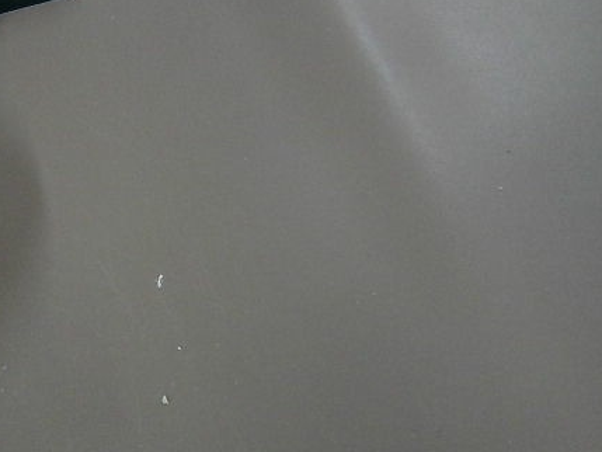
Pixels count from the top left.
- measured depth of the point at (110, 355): 12.8 inches.
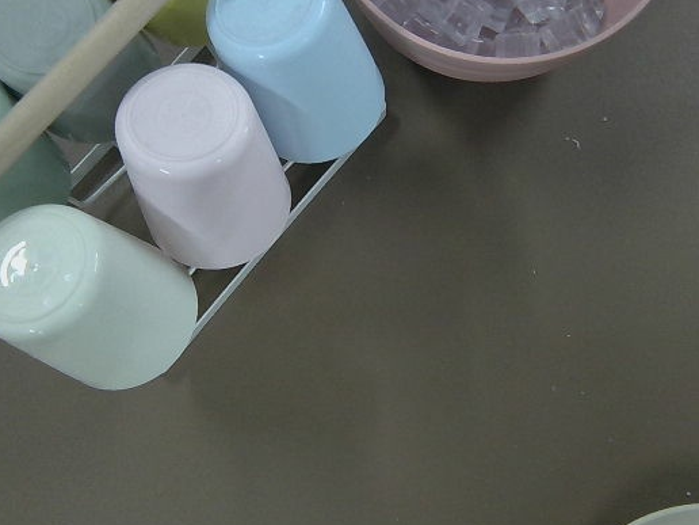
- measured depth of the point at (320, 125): 11.9 inches.
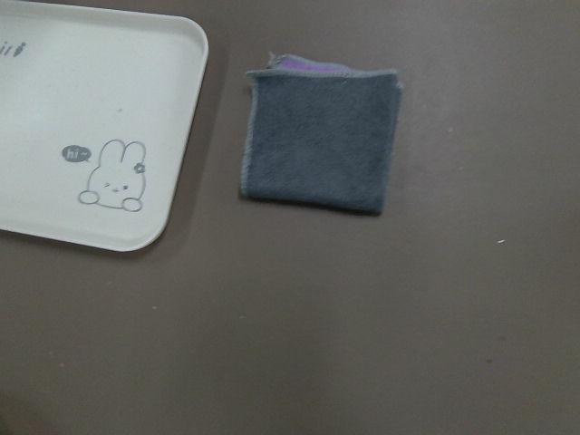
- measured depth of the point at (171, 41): 15.7 inches.
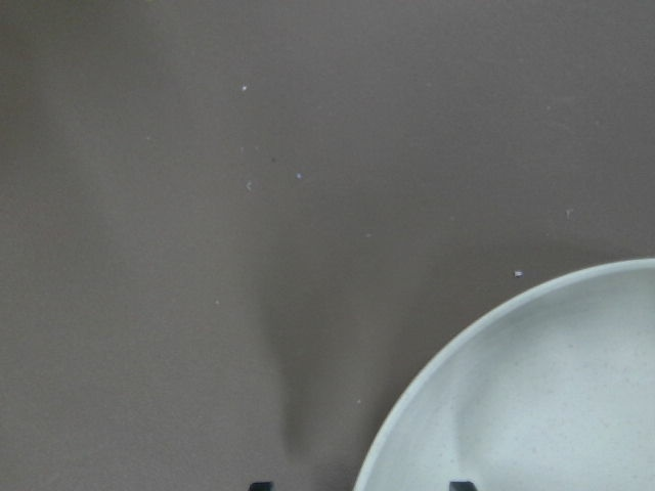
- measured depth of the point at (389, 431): 6.2 inches.
